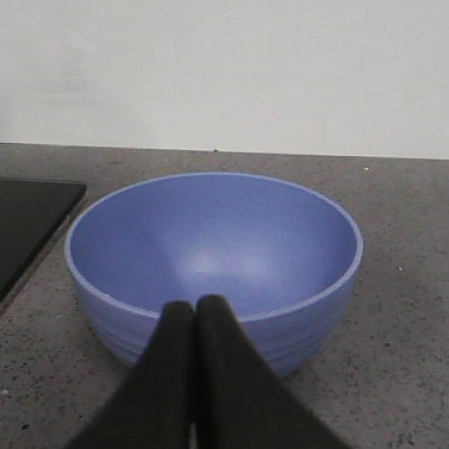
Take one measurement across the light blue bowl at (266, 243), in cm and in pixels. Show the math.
True span ≈ 13.5 cm
Edges: (67, 260), (353, 280)
Span in the image = √((353 - 67)² + (280 - 260)²) = 287 px
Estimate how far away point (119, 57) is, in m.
0.568
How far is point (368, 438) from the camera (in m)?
0.267
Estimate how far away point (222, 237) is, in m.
0.359
